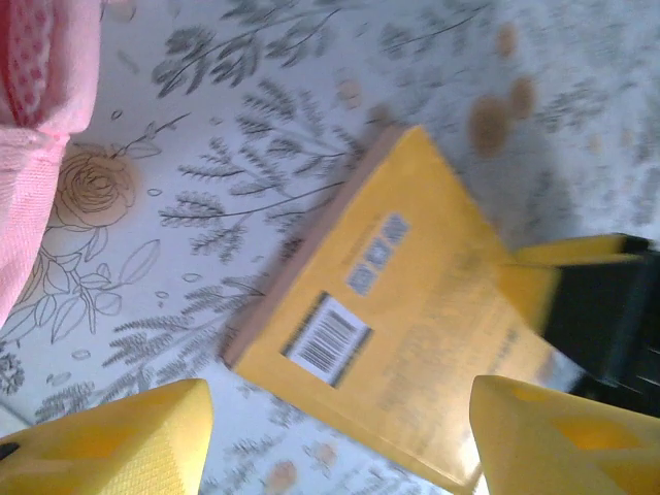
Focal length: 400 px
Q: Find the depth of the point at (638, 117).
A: approximately 36.5 cm
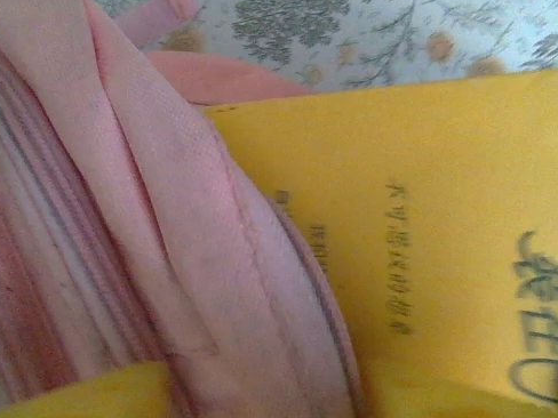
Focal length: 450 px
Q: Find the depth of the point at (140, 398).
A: approximately 7.2 cm
